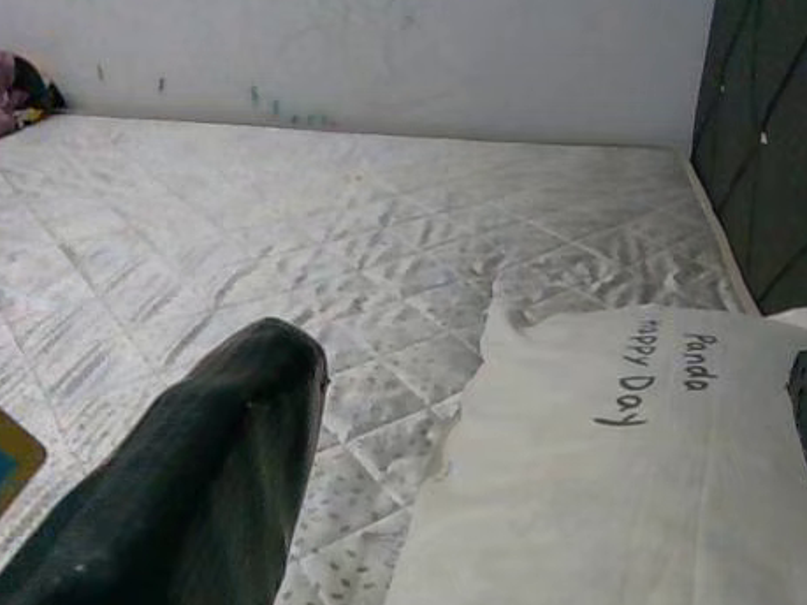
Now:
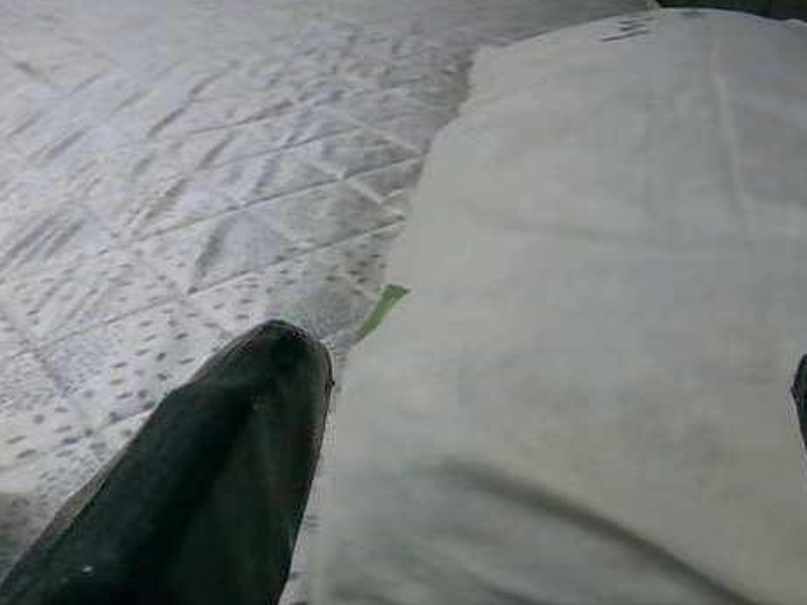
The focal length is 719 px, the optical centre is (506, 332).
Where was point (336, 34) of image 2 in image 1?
[371, 208]
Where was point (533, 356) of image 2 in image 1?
out of view
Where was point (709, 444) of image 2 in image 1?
out of view
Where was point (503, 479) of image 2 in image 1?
out of view
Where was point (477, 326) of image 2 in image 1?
out of view
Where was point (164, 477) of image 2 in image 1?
on the gripper
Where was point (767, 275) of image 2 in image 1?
out of view
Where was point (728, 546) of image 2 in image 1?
out of view
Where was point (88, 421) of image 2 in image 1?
out of view
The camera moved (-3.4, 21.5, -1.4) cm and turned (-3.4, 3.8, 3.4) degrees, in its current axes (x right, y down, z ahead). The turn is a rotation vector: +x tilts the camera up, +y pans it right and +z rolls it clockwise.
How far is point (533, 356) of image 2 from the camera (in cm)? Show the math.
In image 1: out of view, so can't triangulate
Depth by eye ~ 25.2 cm
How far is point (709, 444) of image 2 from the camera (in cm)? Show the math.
In image 1: out of view, so can't triangulate
Depth by eye ~ 22.1 cm
